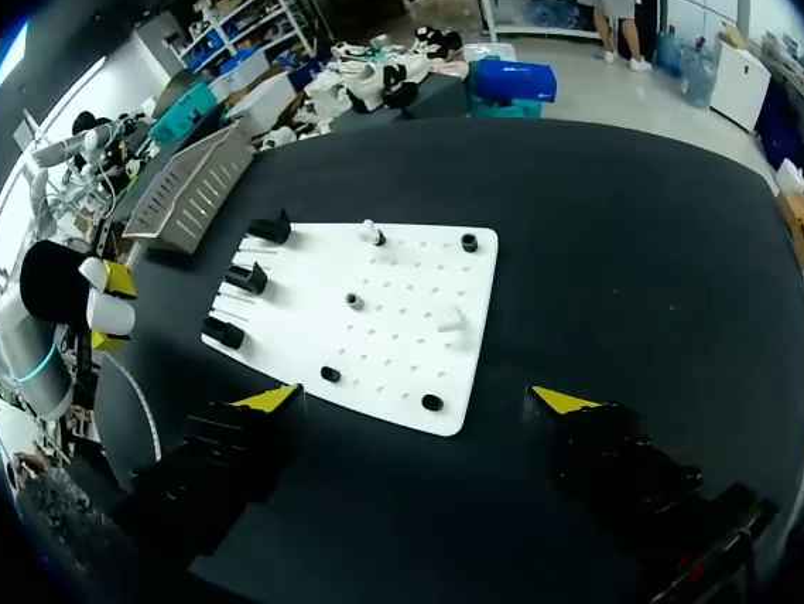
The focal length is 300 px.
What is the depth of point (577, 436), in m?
0.061
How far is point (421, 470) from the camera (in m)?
0.170
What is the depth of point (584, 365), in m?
0.172
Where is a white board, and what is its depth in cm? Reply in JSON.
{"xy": [410, 266], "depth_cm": 23.9}
